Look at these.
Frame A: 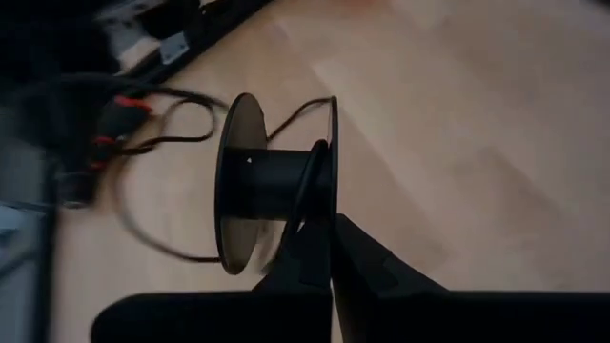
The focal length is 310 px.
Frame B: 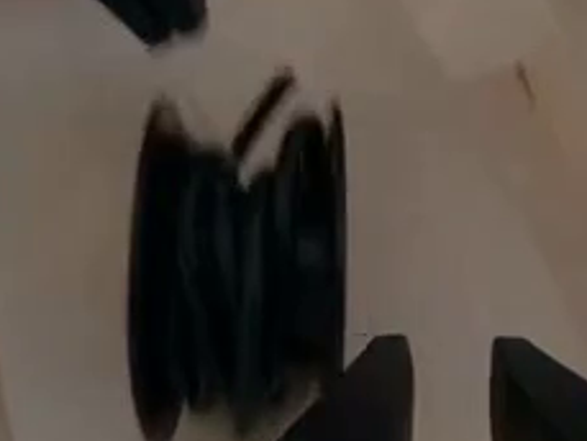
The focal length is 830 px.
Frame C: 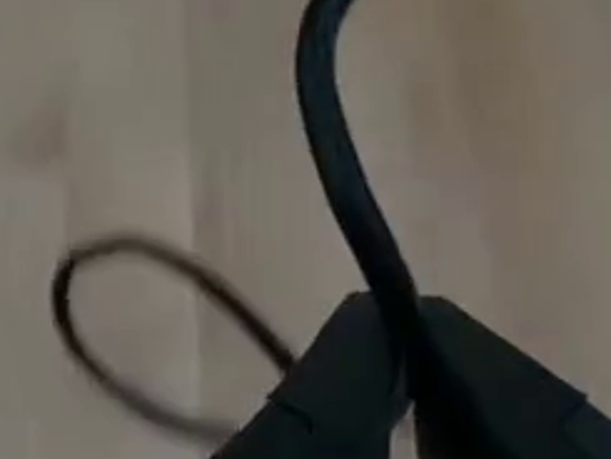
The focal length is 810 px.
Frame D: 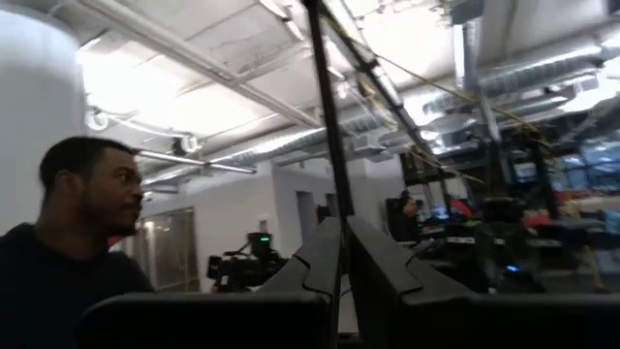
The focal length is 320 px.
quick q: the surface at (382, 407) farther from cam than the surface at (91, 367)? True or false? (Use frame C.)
false
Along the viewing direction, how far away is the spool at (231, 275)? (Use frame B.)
0.138 m
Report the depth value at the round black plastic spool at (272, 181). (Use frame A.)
0.116 m
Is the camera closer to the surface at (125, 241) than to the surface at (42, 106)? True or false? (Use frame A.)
false
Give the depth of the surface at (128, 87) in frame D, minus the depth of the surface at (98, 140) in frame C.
2.204 m
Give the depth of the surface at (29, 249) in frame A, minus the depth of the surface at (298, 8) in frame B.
0.221 m
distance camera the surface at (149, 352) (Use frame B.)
0.143 m
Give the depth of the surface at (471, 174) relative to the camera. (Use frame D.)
3.521 m
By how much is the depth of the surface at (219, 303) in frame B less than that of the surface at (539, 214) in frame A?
0.099 m
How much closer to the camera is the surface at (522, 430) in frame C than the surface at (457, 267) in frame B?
0.134 m
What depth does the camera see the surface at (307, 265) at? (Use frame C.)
0.234 m
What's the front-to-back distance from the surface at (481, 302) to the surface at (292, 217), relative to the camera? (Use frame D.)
3.878 m
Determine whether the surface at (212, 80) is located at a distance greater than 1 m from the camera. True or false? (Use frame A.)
false
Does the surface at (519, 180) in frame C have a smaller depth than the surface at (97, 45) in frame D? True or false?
true
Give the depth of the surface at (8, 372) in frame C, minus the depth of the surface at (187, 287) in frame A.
-0.097 m
